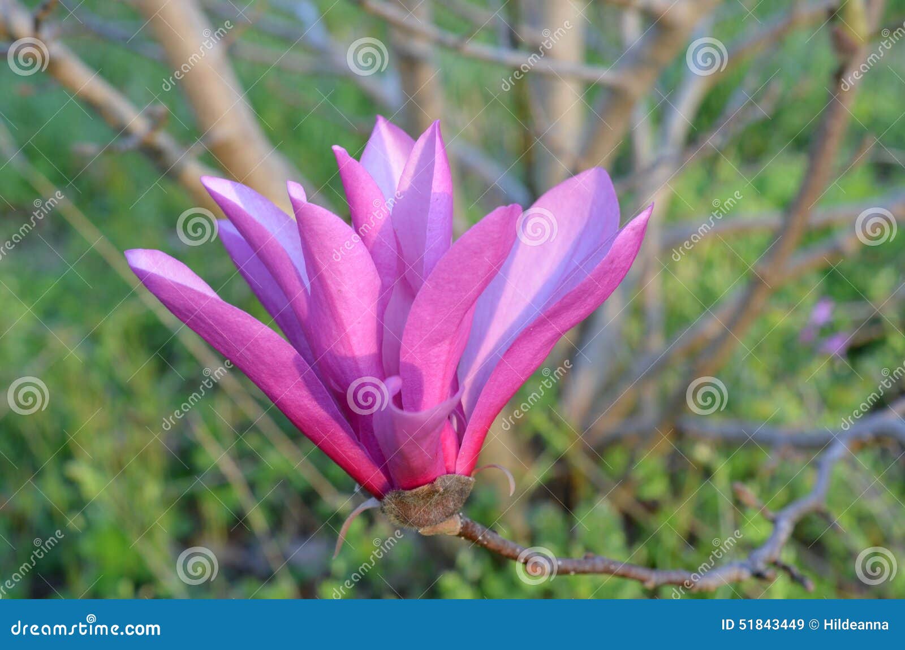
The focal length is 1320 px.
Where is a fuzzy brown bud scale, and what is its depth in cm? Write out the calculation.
Position in the image: (429, 505)
Opposite edges: (387, 516), (470, 493)
Apparent size = sqrt((470 - 387)**2 + (516 - 493)**2) = 86 px
Actual size ~ 2.0 cm
Distance = focal length * actual size / apparent size = 1320 * 2.0 / 86 = 30.7 cm
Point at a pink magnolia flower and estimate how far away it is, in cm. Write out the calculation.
Position in the image: (401, 306)
Opposite edges: (194, 331), (629, 266)
Apparent size = sqrt((629 - 194)**2 + (331 - 266)**2) = 440 px
Actual size ~ 9.7 cm
Distance = focal length * actual size / apparent size = 1320 * 9.7 / 440 = 29.1 cm
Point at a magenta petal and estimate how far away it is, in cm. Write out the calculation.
Position in the image: (548, 336)
Opposite edges: (456, 471), (651, 205)
Apparent size = sqrt((651 - 456)**2 + (471 - 205)**2) = 330 px
Actual size ~ 7.1 cm
Distance = focal length * actual size / apparent size = 1320 * 7.1 / 330 = 28.4 cm
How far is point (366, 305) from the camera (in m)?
0.29
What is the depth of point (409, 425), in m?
0.28
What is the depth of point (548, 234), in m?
0.31
